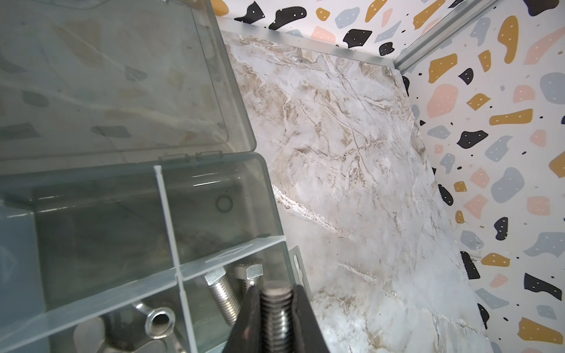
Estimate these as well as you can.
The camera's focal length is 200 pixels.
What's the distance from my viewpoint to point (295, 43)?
28.8 cm from the camera.

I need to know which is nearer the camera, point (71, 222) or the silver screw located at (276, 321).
Pretty sure it's the silver screw located at (276, 321).

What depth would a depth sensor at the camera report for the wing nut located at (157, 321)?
Its depth is about 13.3 cm.

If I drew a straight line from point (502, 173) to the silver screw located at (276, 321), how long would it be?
Around 49.8 cm, point to point.

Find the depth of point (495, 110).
35.1 cm.

